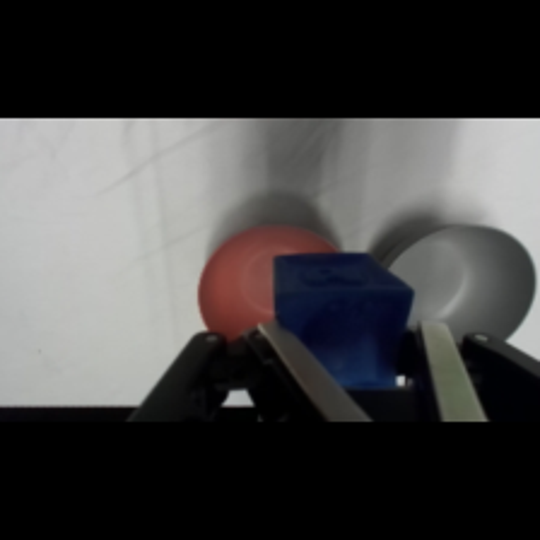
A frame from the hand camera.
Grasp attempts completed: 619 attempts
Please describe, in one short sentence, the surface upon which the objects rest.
The objects rest on a plain, whitish surface.
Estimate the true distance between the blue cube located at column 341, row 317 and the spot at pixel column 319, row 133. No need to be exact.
27 centimetres
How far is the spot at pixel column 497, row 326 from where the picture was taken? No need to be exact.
36 centimetres
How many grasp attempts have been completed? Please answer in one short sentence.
A total of 619 grasp attempts have been completed.
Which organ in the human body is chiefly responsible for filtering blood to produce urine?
The kidney
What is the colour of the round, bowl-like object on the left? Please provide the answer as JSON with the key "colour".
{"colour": "red"}
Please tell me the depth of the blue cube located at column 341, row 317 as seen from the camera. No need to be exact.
12 centimetres
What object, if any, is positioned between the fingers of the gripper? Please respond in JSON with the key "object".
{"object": "blue cube"}
